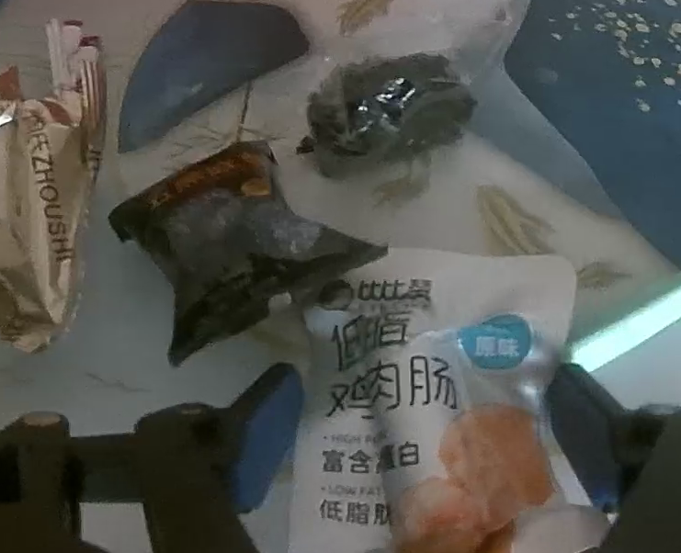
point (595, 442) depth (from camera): 0.101m
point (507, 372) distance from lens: 0.142m
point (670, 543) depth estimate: 0.060m
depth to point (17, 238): 0.175m
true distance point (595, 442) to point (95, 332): 0.141m
